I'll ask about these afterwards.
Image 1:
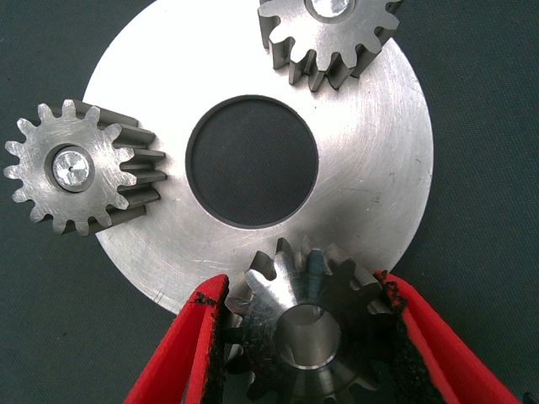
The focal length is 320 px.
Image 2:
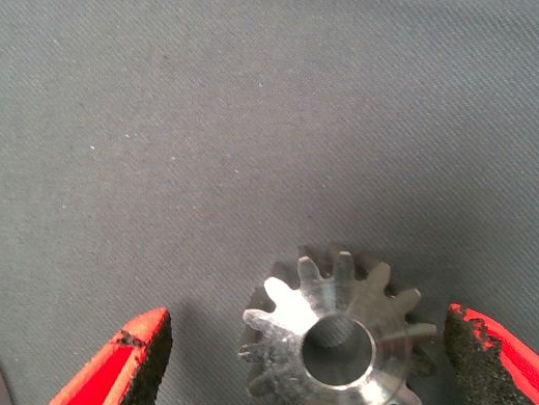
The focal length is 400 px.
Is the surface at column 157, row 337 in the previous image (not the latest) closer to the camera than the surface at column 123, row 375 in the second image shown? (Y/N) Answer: N
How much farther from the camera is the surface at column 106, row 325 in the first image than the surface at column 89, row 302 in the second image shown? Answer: 0.029 metres
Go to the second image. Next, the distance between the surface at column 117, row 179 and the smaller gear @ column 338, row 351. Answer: about 0.074 metres
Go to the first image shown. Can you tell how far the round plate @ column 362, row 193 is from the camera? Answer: about 0.124 metres
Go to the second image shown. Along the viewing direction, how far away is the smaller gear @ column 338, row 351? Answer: about 0.098 metres
